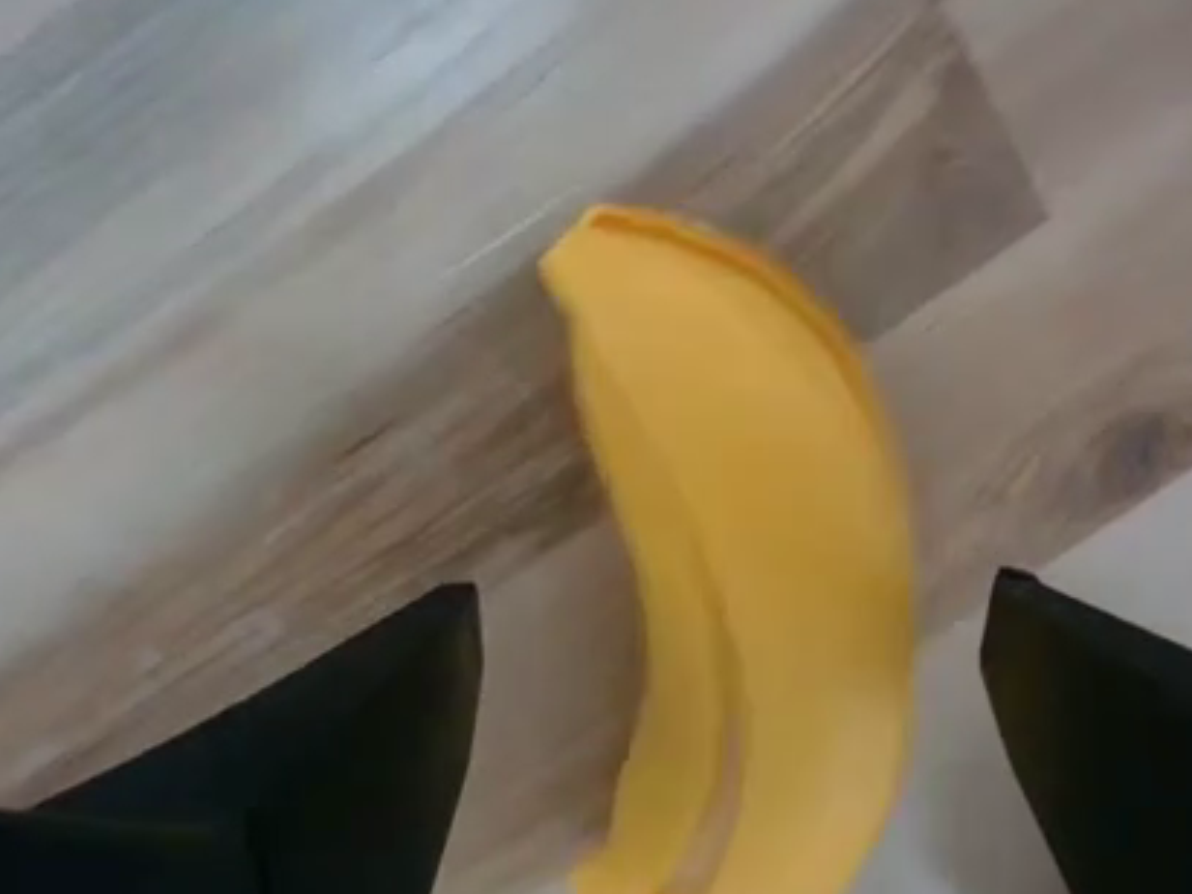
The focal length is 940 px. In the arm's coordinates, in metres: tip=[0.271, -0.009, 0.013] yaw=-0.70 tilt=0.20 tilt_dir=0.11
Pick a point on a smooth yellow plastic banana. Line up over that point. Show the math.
Smooth yellow plastic banana: pixel (735, 428)
Spot straight below the gripper: (725, 620)
Offset right in the picture ~ 0.000 m
Offset up in the picture ~ 0.023 m
Picture right, in the arm's axes = (cos(yaw), sin(yaw)) = (cos(-0.70), sin(-0.70)) = (0.765, -0.644)
Picture up, in the arm's axes = (-sin(yaw), cos(yaw)) = (0.644, 0.765)
Move = offset right * picture right + offset up * picture up = 0.000 * (0.765, -0.644) + 0.023 * (0.644, 0.765) = (0.015, 0.018) m
Target = tip + move = (0.271, -0.009) + (0.015, 0.018) = (0.286, 0.009) m
Length of the move = sqrt(0.015**2 + 0.018**2) = 0.023 m
Lined up before the move (within 0.02 m)? 0.023 >= 0.02, so no
